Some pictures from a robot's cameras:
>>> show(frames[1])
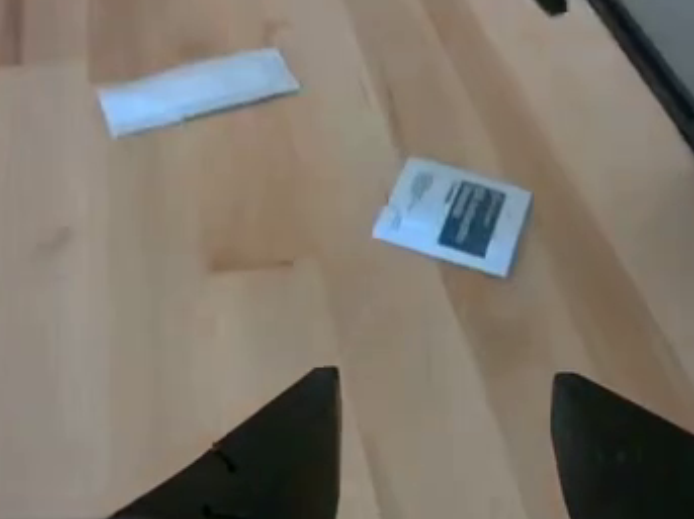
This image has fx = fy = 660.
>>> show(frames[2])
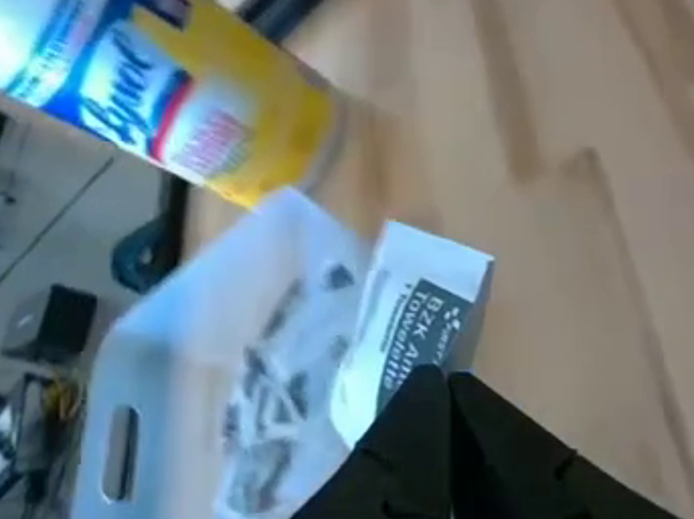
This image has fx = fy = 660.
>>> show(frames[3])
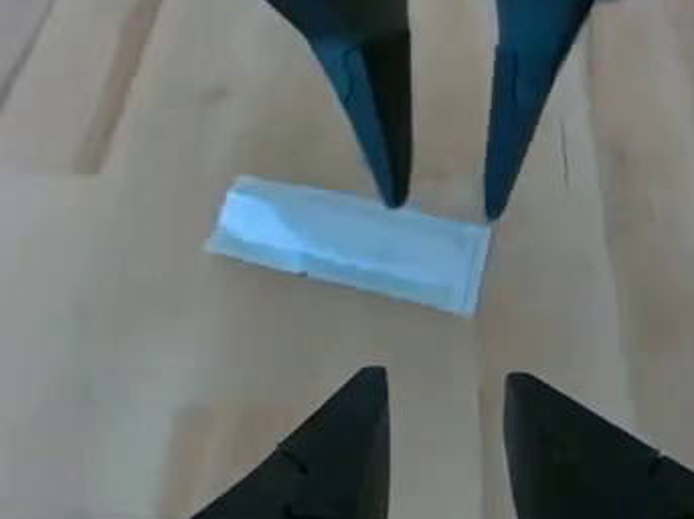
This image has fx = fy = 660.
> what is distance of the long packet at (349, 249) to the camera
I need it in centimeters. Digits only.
22
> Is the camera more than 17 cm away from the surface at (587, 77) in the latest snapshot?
Yes
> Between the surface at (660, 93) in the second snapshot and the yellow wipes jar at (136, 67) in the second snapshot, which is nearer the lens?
surface at (660, 93) in the second snapshot
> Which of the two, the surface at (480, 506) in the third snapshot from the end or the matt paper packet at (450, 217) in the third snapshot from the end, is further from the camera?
matt paper packet at (450, 217) in the third snapshot from the end
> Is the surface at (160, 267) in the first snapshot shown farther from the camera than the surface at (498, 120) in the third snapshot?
Yes
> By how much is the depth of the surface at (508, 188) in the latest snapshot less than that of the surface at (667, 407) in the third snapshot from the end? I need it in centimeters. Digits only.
4
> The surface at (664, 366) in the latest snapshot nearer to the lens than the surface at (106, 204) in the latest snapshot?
Yes
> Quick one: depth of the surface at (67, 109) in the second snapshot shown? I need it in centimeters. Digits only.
38
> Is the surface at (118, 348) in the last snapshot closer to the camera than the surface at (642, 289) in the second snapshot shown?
Yes
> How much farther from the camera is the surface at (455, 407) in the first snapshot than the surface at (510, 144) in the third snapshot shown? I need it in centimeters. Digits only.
5
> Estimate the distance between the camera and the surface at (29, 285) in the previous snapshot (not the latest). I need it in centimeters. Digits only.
389
